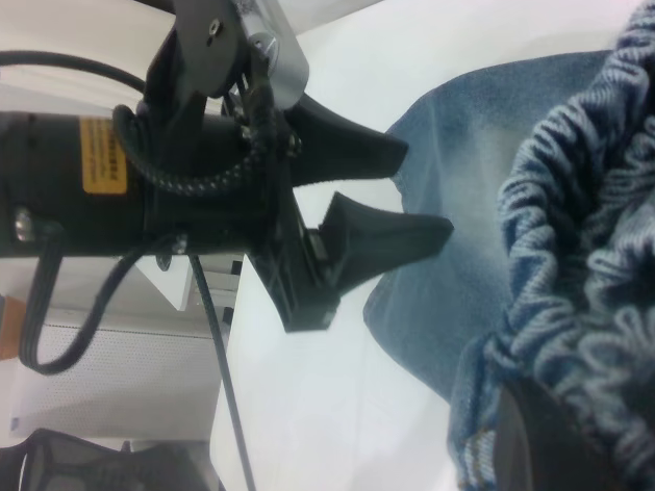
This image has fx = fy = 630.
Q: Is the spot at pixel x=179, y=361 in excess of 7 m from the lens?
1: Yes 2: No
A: 2
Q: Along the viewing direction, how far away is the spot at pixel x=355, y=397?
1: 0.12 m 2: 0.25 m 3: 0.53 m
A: 3
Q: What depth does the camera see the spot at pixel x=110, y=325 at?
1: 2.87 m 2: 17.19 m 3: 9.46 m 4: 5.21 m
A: 1
